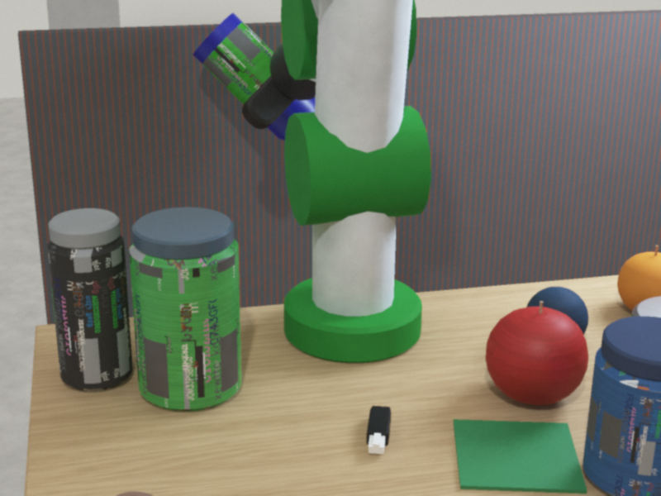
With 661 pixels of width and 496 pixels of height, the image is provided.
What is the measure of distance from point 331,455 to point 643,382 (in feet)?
0.779

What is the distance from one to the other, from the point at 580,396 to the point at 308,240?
57.4cm

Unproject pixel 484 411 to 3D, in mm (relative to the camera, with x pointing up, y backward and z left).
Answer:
(-133, -878, -125)

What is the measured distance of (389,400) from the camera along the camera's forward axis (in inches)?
35.12

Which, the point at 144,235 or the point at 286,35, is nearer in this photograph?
the point at 144,235

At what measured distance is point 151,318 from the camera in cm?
84.1

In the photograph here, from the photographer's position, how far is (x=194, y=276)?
2.698ft

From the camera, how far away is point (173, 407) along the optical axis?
34.06 inches

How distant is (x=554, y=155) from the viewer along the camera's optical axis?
1.437 metres

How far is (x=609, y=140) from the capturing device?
4.747 feet

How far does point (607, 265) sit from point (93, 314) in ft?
2.871

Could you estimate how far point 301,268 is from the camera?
142.0cm

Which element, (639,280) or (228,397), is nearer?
(228,397)

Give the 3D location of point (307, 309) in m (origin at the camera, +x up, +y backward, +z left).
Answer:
(-0.055, -0.969, 0.020)

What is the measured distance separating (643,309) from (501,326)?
0.176 metres

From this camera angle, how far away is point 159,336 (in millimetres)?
844
